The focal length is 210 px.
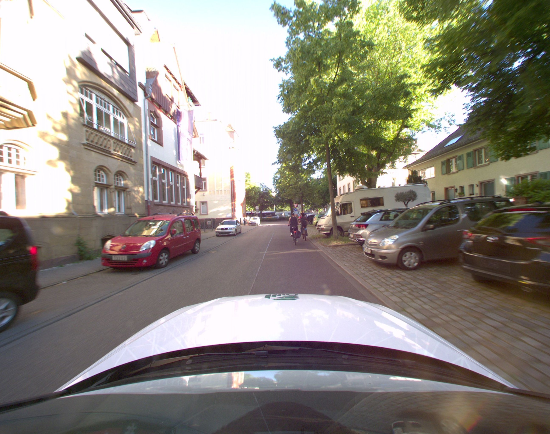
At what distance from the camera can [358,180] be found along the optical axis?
20409 mm

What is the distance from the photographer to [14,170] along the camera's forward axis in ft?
19.5

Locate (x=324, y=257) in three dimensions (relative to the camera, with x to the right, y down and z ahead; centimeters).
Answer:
(170, 154, 763)

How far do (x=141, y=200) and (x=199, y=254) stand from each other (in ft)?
17.1

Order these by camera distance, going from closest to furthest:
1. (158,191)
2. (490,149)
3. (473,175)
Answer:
(490,149)
(158,191)
(473,175)

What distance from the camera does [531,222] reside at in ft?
10.3

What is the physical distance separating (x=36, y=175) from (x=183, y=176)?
10.8 metres

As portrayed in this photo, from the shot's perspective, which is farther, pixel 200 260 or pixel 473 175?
pixel 473 175

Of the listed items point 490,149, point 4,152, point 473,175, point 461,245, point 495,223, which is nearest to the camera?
point 495,223

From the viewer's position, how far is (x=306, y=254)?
8.20m

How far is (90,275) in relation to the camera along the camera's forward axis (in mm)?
6231

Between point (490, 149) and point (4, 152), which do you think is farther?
point (490, 149)

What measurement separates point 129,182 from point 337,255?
35.5 ft

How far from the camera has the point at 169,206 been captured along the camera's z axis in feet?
47.0

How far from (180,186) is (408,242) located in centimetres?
1590

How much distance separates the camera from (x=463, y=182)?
1823cm

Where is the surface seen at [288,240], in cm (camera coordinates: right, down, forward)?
(60, 155, 1294)

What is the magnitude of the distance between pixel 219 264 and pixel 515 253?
686cm

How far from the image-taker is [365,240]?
634cm

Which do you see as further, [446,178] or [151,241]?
[446,178]

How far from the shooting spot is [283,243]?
1207 centimetres

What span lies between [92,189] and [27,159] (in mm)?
2219

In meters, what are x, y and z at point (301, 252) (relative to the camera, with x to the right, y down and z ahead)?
(0.97, 1.55, 8.72)
